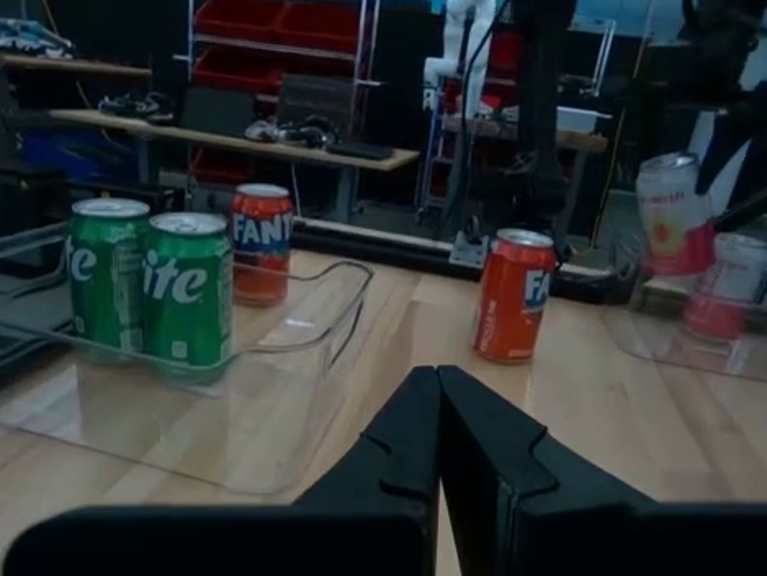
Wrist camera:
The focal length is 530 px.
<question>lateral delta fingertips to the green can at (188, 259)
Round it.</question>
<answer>left by 15 centimeters</answer>
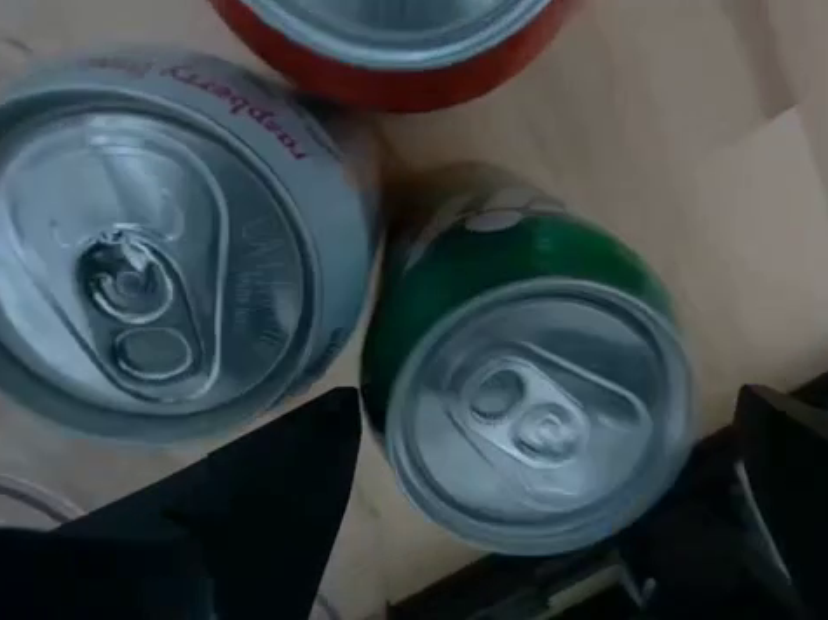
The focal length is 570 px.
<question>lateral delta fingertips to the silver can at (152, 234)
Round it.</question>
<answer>left by 6 centimeters</answer>
